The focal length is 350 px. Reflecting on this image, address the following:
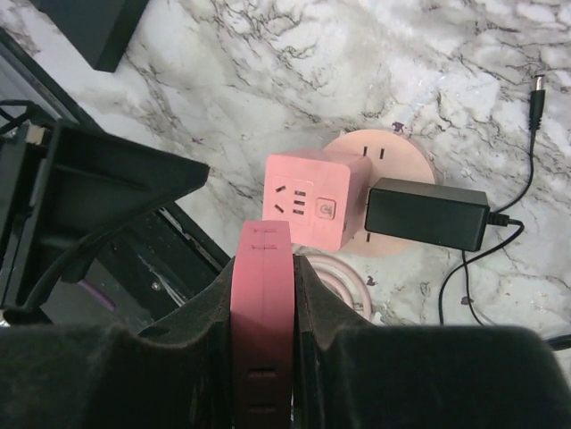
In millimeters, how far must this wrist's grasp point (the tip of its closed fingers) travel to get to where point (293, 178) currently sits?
93

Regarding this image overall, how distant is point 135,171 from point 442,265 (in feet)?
0.79

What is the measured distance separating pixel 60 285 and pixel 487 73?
59.5cm

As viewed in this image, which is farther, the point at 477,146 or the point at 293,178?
the point at 477,146

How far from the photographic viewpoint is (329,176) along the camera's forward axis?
21.9 centimetres

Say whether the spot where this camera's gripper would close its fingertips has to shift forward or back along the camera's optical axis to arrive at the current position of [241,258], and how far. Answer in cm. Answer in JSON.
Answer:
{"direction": "back", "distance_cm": 4.8}

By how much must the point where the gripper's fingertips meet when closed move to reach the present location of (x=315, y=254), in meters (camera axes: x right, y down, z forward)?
(0.032, 0.016, 0.185)

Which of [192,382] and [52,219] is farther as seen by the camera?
[52,219]

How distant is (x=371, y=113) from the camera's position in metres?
0.28

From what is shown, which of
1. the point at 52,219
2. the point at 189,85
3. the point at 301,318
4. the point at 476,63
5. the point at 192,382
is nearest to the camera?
the point at 192,382

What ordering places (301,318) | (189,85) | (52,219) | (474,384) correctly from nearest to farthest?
(474,384) < (301,318) < (52,219) < (189,85)

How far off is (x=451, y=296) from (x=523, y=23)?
0.20 metres

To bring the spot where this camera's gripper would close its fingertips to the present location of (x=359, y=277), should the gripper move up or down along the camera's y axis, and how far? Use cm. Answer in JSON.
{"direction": "down", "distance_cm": 3.6}

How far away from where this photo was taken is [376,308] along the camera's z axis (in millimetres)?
321

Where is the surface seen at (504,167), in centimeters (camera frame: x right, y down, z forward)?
(15.8, -3.6, 25.3)

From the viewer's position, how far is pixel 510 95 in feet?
0.79

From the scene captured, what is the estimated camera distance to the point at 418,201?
0.701ft

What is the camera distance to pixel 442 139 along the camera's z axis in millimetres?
266

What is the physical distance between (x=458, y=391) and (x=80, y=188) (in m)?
0.20

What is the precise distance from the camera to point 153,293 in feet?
1.44

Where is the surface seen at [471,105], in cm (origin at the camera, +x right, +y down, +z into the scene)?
(13.4, -8.1, 25.3)

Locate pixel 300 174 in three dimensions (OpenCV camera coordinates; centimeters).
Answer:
(0.8, -2.7, 22.7)

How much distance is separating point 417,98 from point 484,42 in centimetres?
5.5

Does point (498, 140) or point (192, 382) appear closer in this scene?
point (192, 382)

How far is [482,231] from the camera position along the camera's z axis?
20.3 cm

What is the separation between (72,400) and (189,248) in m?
0.38

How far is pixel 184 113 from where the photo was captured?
0.36 metres
